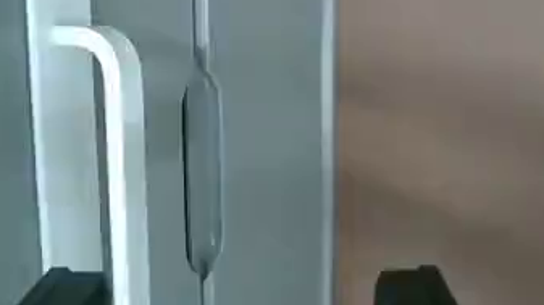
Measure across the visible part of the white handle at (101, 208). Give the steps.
Physical span ≈ 3.9 cm
Edges: (40, 211), (146, 206)
Span in the image = √((146 - 40)² + (211 - 206)²) = 106 px
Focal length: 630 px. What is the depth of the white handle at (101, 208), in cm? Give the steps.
Depth = focal length · physical span / span in the image = 630 · 3.9 / 106 = 23.2 cm
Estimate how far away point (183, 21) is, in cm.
30.3
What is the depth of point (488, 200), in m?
0.425
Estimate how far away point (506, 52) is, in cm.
40.8
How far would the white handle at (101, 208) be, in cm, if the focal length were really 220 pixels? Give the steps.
Depth = focal length · physical span / span in the image = 220 · 3.9 / 106 = 8.1 cm
